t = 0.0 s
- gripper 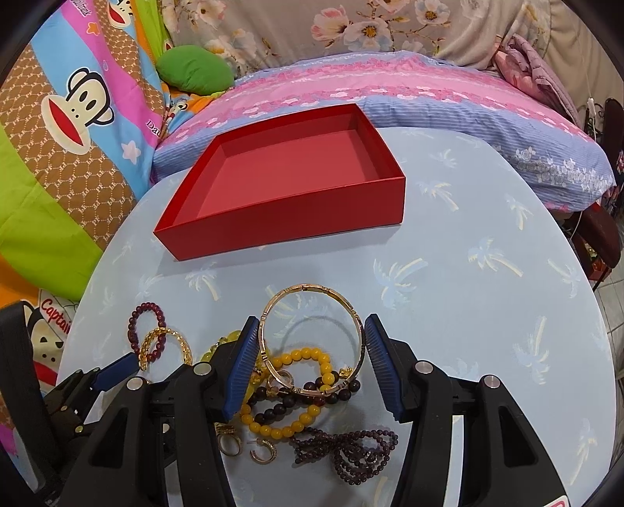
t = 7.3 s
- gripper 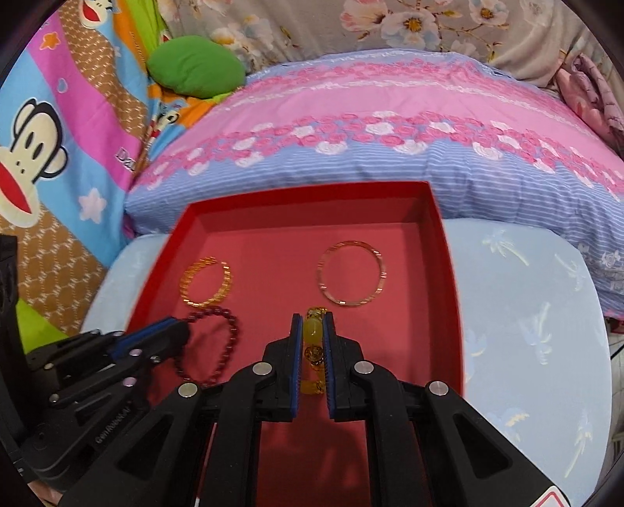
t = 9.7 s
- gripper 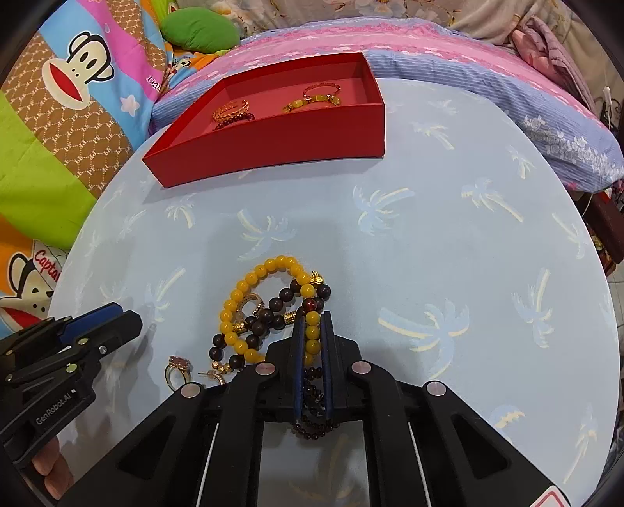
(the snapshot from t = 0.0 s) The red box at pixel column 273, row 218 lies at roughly 0.21 metres from the camera.
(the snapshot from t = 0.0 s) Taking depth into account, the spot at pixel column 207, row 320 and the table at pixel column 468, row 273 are 0.22 metres apart.
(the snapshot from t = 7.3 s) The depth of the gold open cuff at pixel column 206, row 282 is 0.23 metres.
